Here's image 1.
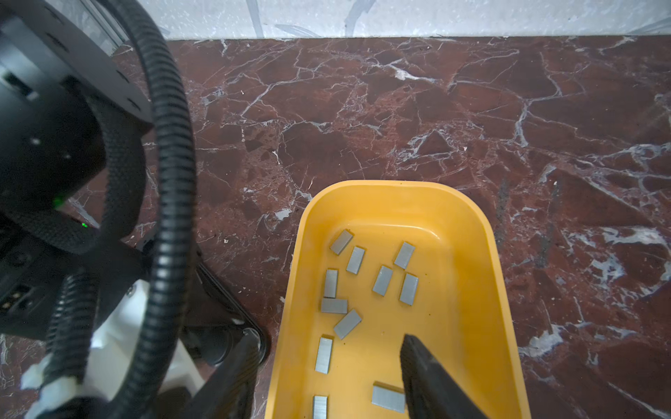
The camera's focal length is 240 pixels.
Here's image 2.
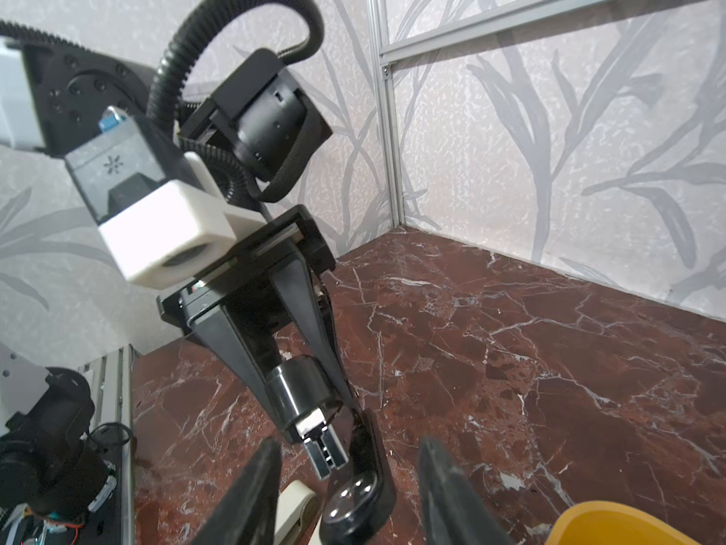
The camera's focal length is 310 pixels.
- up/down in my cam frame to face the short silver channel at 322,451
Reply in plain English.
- Head down to aim at the short silver channel at 322,451.
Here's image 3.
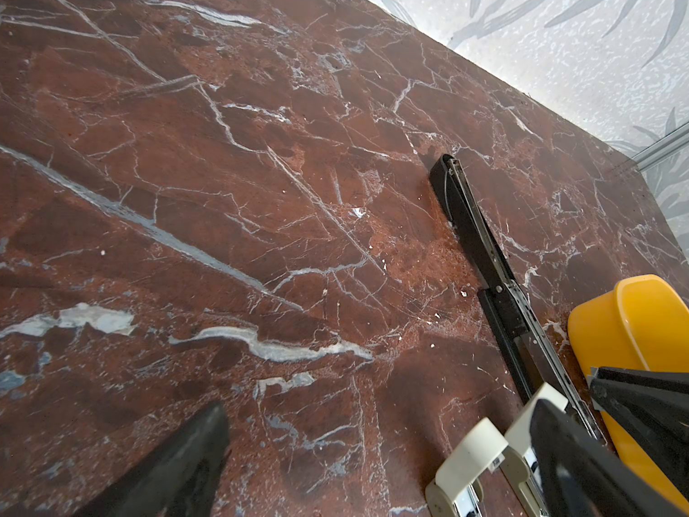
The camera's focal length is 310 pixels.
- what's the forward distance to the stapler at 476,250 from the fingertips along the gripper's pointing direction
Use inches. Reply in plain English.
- 8.1 in from the fingertips.
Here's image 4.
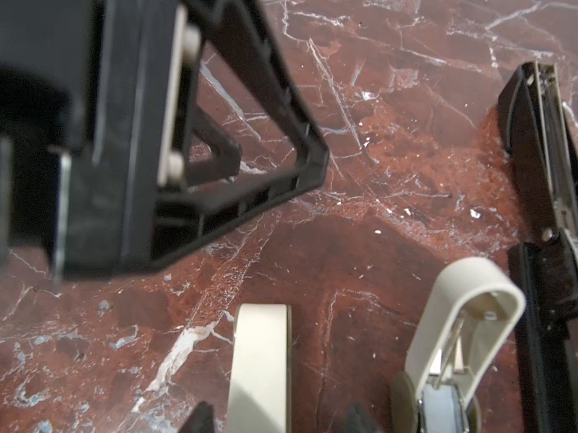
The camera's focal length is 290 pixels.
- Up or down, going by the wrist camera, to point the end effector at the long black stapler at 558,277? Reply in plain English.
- In the picture, up.
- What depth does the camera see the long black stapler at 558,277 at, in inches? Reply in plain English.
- Depth: 5.6 in.
